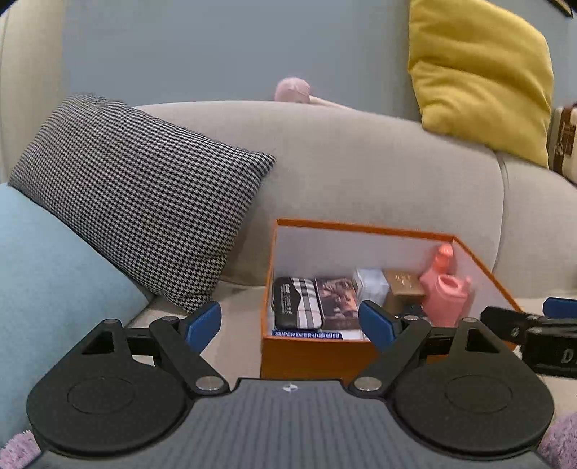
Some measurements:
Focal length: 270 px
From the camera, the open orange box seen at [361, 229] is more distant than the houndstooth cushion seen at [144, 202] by 2.3 inches.
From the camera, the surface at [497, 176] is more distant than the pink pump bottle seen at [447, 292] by 3.0 inches.
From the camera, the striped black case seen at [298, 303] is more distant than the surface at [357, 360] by 6.0 inches.
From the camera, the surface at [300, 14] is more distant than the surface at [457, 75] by 2.4 inches.
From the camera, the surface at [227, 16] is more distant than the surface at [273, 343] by 10.0 inches.
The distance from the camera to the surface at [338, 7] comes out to 16.2 inches.
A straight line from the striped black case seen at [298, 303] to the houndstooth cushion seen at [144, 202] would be 9.4 inches long.
